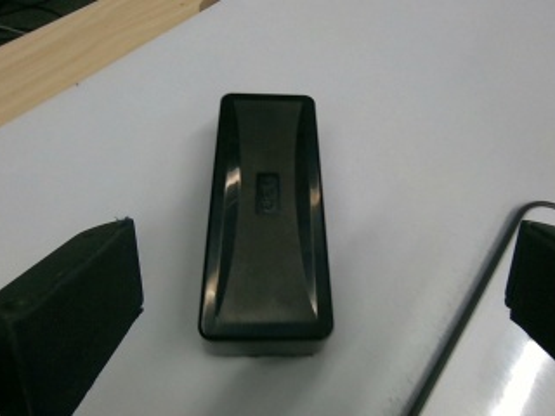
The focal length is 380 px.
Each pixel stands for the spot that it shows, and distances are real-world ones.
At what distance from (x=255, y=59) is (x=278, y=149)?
106 millimetres

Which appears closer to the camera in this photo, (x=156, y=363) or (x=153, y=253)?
(x=156, y=363)

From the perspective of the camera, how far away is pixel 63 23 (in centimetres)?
29.5

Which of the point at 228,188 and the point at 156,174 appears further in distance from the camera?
the point at 156,174

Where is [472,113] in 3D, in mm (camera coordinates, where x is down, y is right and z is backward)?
(-61, 126, -238)

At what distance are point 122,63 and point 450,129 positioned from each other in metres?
0.21

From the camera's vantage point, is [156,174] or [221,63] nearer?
[156,174]

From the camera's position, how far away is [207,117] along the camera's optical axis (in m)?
0.23

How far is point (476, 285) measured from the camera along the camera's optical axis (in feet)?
0.58

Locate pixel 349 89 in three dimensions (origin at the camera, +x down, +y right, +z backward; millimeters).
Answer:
(-78, 47, -244)

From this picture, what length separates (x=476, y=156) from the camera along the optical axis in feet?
0.72

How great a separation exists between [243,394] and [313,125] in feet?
0.41

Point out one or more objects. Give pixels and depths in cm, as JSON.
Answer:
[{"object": "eraser", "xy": [266, 215], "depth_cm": 16.2}]

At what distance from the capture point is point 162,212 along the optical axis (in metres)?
0.19

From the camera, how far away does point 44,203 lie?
0.19 m

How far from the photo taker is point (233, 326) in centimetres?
14.0

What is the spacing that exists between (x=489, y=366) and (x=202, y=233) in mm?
143

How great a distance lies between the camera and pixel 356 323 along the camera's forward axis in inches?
6.57
